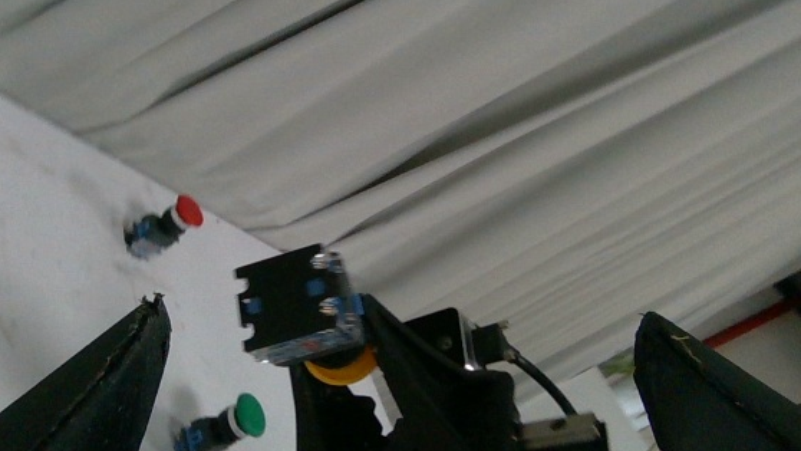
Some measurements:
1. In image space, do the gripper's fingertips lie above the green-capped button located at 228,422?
yes
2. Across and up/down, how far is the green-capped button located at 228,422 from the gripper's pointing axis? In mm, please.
left by 104mm, down by 342mm
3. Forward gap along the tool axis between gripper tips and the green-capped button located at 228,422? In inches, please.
9.3in
